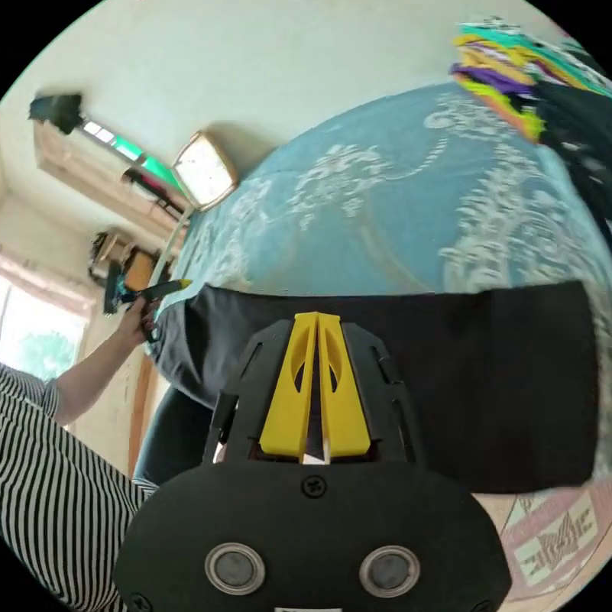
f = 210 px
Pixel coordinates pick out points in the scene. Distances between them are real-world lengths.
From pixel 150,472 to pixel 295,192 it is 36.1 in.
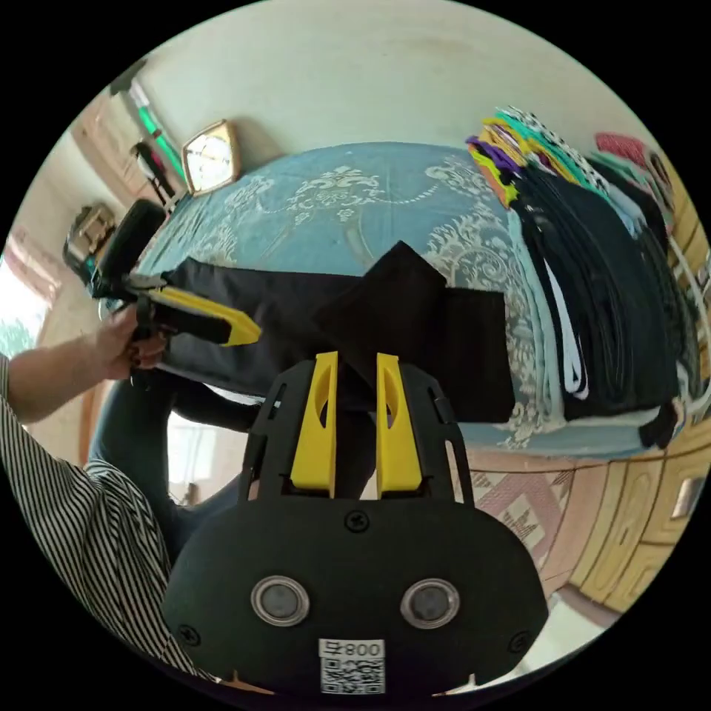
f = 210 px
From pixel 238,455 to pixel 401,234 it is 45.7 in.
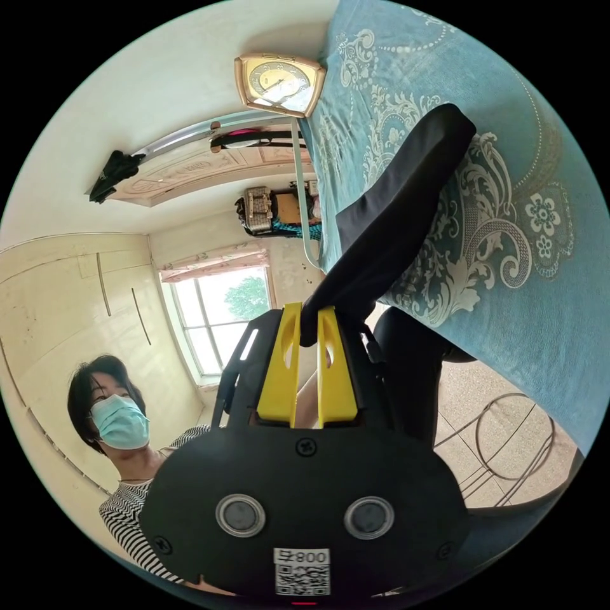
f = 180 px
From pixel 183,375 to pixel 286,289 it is 135.2 in.
